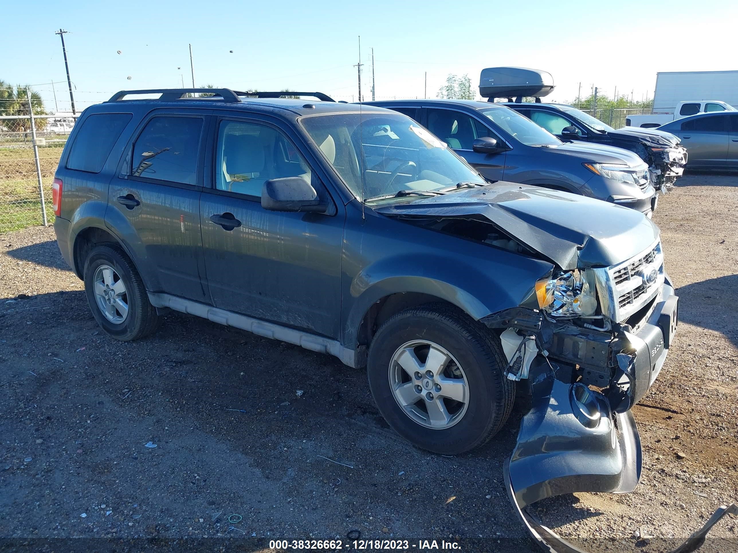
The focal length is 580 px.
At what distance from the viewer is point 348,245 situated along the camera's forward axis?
3561mm

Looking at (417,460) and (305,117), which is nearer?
(417,460)

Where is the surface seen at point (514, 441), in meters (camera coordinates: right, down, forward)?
(0.90, 1.02, 3.55)

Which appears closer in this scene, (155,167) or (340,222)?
(340,222)

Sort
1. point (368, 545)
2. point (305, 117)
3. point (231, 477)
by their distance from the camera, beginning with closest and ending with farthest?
point (368, 545) < point (231, 477) < point (305, 117)

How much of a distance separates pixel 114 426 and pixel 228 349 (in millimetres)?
1332

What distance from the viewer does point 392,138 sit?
438 cm

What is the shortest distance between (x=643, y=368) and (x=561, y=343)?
43 centimetres

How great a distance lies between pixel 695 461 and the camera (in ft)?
10.9

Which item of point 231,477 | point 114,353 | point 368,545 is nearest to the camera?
point 368,545

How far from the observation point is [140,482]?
3.23 meters

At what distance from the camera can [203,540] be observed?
2787 millimetres

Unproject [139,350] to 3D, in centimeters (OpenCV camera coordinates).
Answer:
(-199, 65, 499)

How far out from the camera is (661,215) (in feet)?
35.9

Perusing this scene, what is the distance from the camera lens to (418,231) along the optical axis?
337 cm

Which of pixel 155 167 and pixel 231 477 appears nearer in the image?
pixel 231 477

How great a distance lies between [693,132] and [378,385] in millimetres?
16505

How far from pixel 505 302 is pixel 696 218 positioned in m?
9.27

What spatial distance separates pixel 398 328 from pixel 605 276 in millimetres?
1166

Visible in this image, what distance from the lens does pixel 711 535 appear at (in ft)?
9.09

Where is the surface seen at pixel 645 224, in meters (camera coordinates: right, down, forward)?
(1.73, -0.32, 3.61)

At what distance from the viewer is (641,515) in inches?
115

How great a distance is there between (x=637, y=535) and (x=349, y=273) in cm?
206
